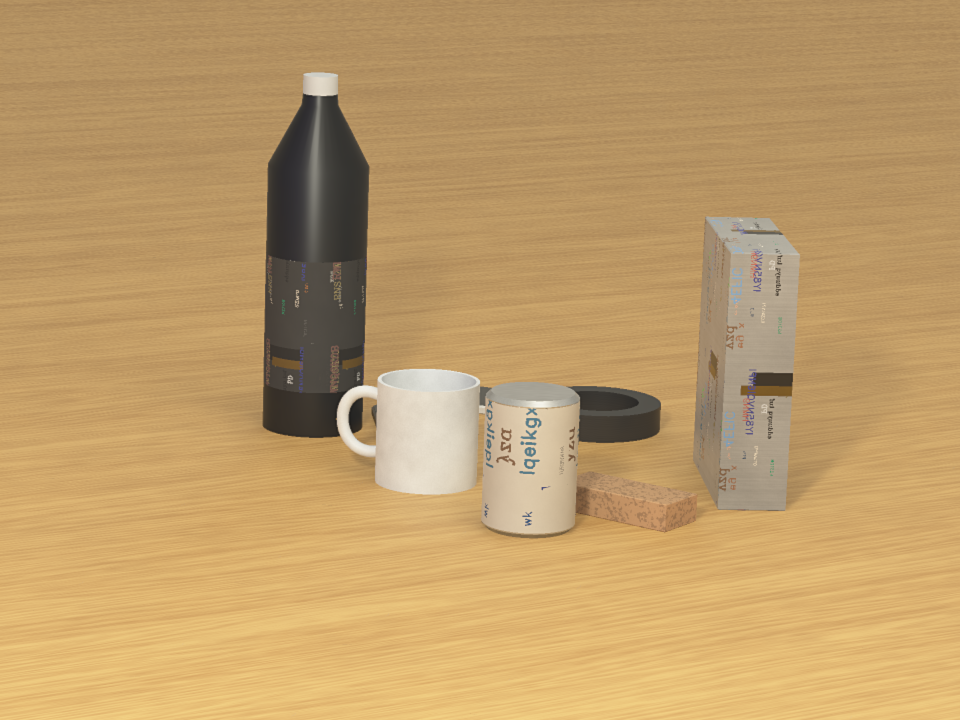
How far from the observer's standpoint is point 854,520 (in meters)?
2.652

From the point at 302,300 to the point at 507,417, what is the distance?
0.346 meters

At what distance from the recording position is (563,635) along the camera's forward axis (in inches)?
91.49

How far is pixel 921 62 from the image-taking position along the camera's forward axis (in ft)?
18.093

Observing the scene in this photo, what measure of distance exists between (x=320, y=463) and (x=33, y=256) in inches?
36.67

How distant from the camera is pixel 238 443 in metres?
2.828

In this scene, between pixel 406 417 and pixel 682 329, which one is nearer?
pixel 406 417

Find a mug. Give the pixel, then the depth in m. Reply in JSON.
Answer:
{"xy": [420, 430], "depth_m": 2.674}

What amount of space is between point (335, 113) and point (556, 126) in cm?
186.5

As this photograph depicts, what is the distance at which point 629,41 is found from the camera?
5657 mm

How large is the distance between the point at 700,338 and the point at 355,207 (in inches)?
12.49

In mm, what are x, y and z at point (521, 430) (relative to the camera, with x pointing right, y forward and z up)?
(32, 2545, -55)

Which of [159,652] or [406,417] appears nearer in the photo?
[159,652]

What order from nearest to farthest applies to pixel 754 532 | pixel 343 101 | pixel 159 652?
pixel 159 652 < pixel 754 532 < pixel 343 101

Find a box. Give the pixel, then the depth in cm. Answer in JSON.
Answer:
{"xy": [634, 502], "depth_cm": 260.9}

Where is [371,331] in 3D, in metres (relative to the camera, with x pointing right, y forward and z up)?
(-0.109, 3.290, 0.029)

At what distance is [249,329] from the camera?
3279 millimetres

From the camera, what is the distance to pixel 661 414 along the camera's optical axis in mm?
2986

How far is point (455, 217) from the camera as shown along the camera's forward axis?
3934 millimetres
